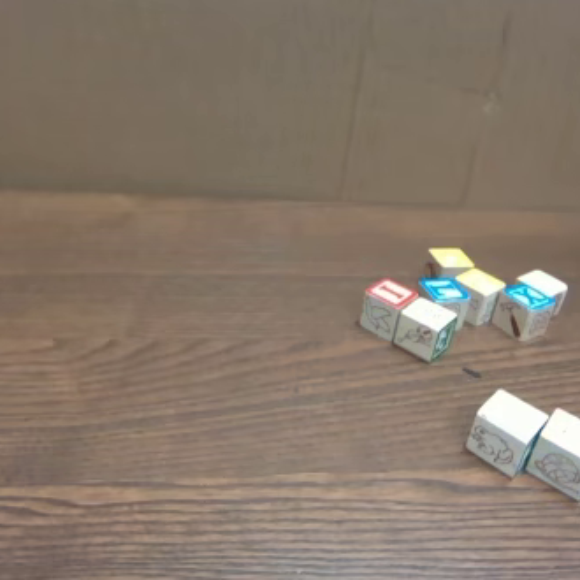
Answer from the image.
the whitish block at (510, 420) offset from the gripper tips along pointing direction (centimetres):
17.4
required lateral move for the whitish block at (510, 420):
right
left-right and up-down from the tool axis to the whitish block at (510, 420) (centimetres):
12.8 to the right and 14.3 down
